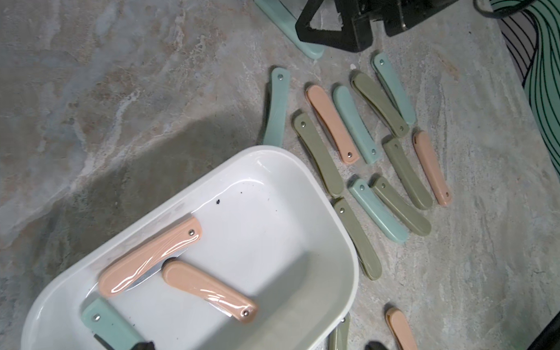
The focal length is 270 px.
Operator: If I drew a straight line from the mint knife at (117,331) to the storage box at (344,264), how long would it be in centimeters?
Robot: They're about 21.3cm apart.
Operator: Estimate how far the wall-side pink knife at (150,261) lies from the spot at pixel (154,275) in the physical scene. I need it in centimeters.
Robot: Straight line: 1.7cm.
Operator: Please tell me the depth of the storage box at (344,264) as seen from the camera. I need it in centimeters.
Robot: Roughly 26.6cm from the viewpoint.
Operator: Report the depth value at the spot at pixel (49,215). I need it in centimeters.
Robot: It's 21.7cm away.
